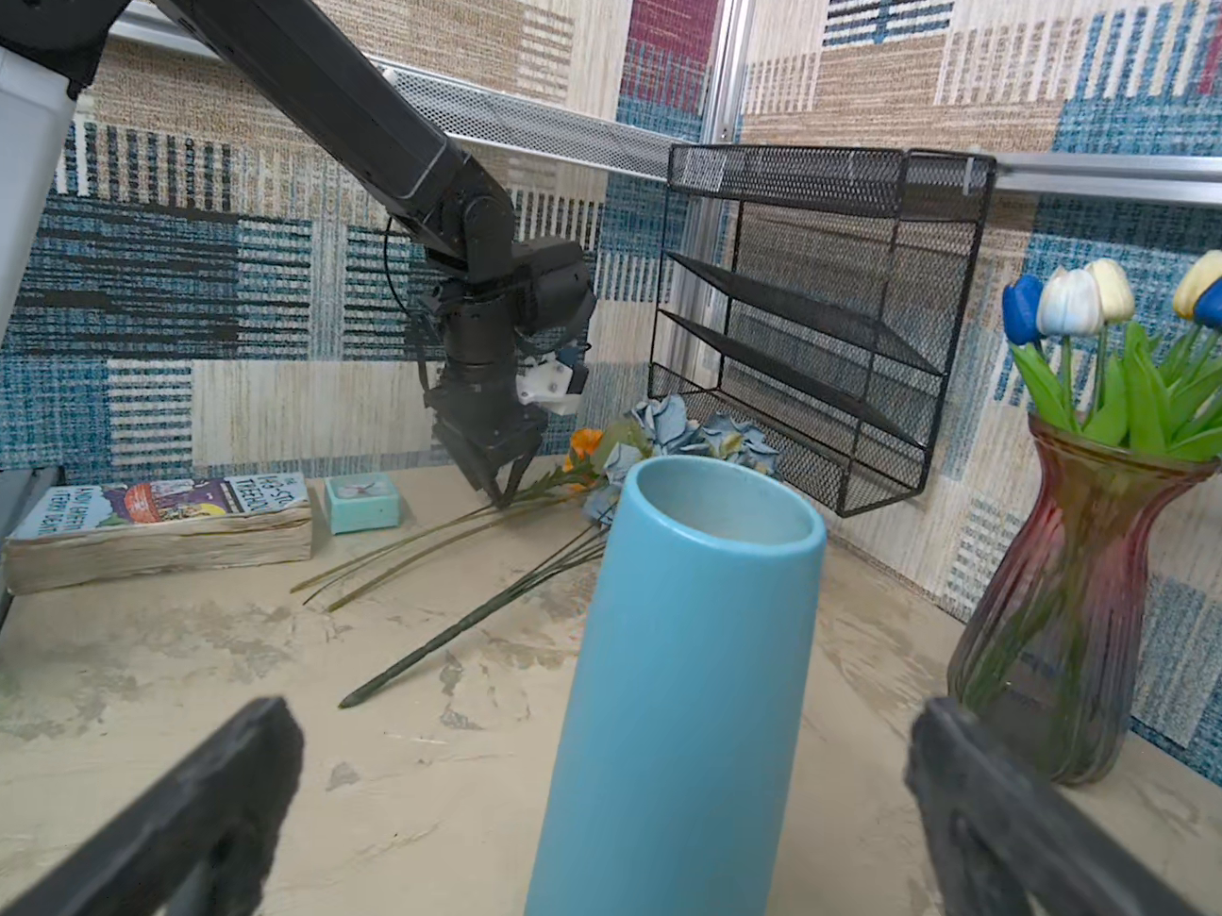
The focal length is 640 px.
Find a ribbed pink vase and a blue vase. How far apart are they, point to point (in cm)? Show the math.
Ribbed pink vase: at (1049, 648), depth ≈ 41.0 cm
Blue vase: at (697, 643), depth ≈ 20.0 cm
Difference across the image ≈ 27.2 cm
Depth difference = 41.0 - 20.0 = 21.0 cm
Total distance = √(difference across the image² + depth difference²) = √(27.2² + 21.0²) = 34.4 cm
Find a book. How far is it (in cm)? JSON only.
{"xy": [93, 534], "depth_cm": 46.4}
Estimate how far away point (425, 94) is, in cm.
64.2
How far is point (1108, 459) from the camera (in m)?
0.379
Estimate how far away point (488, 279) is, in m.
0.469
